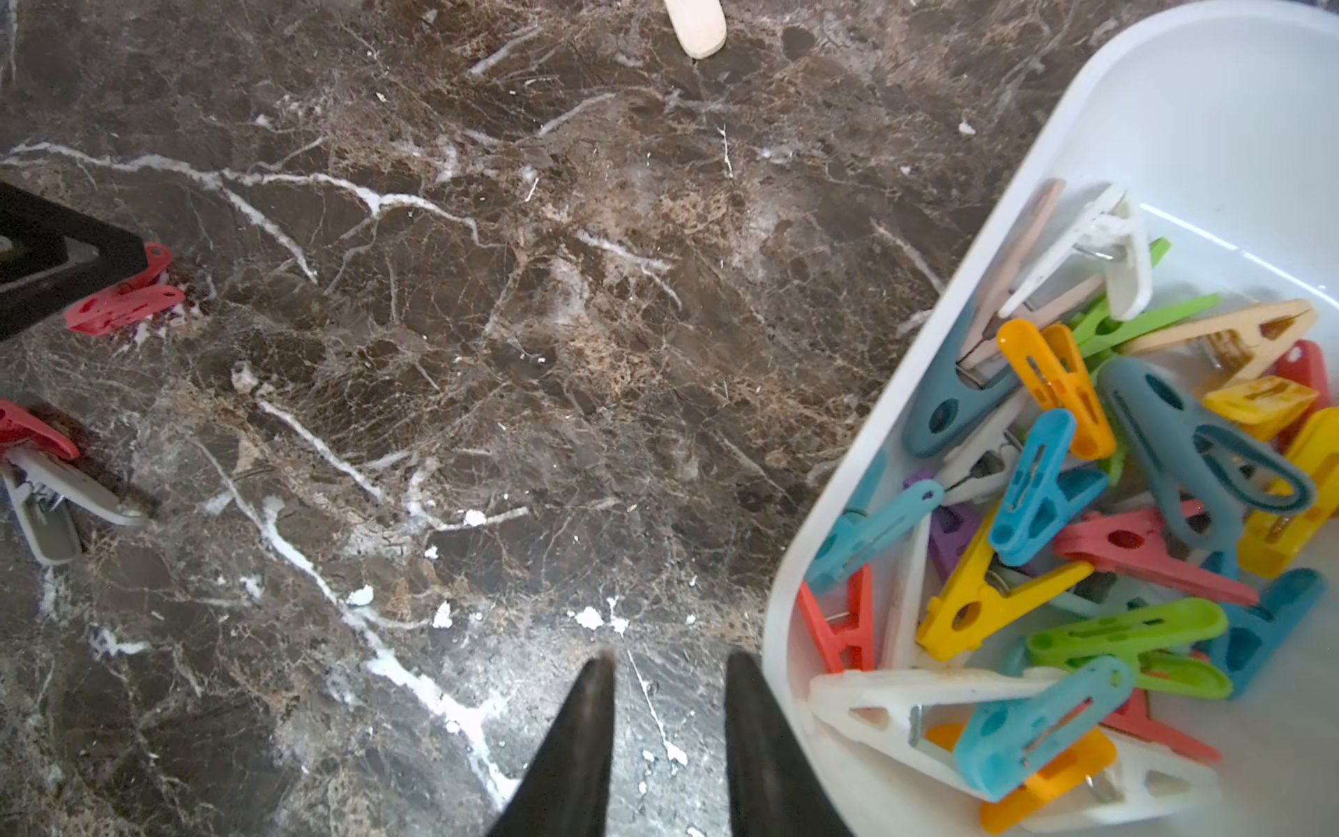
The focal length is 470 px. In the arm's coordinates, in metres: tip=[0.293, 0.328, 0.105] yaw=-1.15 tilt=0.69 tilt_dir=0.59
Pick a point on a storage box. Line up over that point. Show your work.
Storage box: at (1194, 109)
Going straight down, the gripper lands at: (700, 607)
Error right in the picture ~ 0.165 m
Error up in the picture ~ 0.155 m
Picture right, in the arm's axes = (cos(yaw), sin(yaw)) = (cos(-1.15), sin(-1.15)) = (0.408, -0.913)
Picture up, in the arm's axes = (-sin(yaw), cos(yaw)) = (0.913, 0.408)
Move = error right * picture right + error up * picture up = 0.165 * (0.408, -0.913) + 0.155 * (0.913, 0.408) = (0.209, -0.087) m
Target = tip + move = (0.293, 0.328) + (0.209, -0.087) = (0.502, 0.241) m
Length of the move = sqrt(0.209**2 + (-0.087)**2) = 0.226 m
Lined up already (within 0.02 m)? 0.226 >= 0.02, so no
